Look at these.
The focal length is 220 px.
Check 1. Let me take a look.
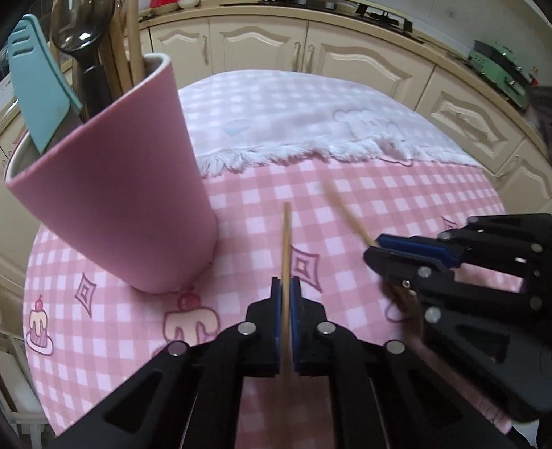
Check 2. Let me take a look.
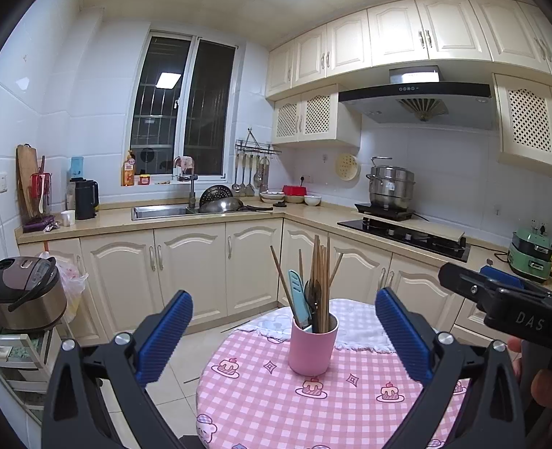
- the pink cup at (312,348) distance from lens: 324 millimetres
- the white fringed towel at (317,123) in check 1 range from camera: 207 millimetres
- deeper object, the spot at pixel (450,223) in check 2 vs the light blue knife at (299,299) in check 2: the spot at pixel (450,223) in check 2
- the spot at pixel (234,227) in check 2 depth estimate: 1329 millimetres
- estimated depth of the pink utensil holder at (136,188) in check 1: 60 millimetres
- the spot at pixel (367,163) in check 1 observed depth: 185 millimetres
